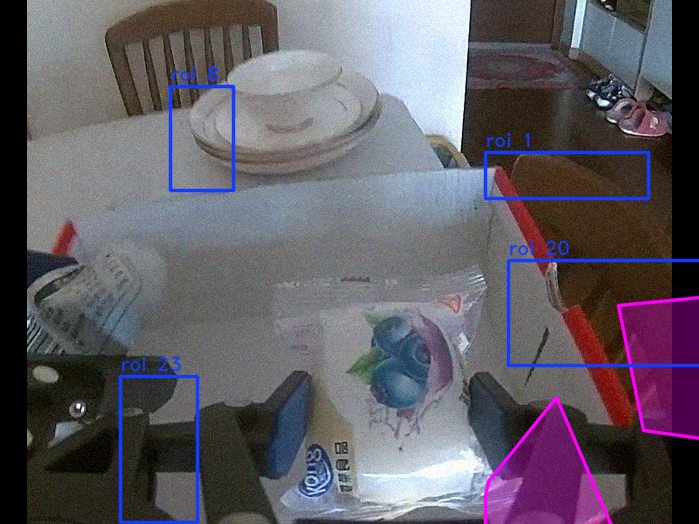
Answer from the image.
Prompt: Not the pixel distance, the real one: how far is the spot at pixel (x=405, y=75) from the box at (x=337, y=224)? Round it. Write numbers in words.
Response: One hundred five centimetres.

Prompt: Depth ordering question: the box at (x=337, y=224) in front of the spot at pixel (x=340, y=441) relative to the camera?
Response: No.

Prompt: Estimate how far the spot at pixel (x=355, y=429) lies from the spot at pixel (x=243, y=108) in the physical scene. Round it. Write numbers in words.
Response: Forty-five centimetres.

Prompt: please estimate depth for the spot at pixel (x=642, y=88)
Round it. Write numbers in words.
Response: Two hundred centimetres.

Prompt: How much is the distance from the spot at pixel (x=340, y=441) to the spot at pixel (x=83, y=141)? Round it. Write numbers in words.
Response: Fifty-nine centimetres.

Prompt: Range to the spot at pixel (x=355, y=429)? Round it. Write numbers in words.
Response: Thirteen centimetres.

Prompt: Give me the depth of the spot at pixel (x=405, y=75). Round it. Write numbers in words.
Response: One hundred twenty-three centimetres.

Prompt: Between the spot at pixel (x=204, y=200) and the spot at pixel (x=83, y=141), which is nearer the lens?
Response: The spot at pixel (x=204, y=200).

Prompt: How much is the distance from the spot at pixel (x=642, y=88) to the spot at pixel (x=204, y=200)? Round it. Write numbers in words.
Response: Two hundred forty-two centimetres.

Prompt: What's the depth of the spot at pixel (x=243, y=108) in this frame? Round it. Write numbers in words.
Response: Fifty-one centimetres.

